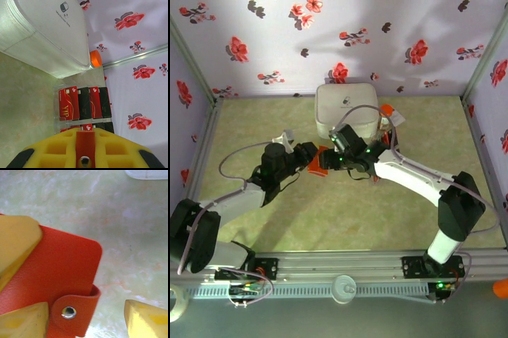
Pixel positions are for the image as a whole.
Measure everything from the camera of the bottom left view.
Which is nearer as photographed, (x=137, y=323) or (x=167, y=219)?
(x=137, y=323)

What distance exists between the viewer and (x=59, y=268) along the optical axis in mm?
88

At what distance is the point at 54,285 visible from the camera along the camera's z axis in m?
0.089

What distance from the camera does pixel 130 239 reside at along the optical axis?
0.242 metres

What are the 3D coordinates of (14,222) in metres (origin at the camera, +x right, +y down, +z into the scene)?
(-0.038, -0.017, 0.074)

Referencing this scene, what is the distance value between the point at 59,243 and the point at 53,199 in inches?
10.85

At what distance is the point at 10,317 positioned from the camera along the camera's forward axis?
7.1 centimetres

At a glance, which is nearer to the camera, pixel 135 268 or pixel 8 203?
pixel 135 268

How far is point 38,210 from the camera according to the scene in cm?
33.9

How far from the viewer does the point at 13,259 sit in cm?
6.9

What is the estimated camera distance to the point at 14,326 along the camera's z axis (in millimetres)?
68

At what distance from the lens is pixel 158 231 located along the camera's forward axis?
0.741 feet

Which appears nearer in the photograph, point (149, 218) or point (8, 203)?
point (149, 218)

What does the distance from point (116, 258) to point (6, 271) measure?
0.202 metres

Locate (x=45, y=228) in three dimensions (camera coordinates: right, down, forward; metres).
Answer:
(-0.024, -0.016, 0.085)

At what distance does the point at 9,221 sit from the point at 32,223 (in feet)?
0.043

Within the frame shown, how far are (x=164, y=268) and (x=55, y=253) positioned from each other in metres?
0.196
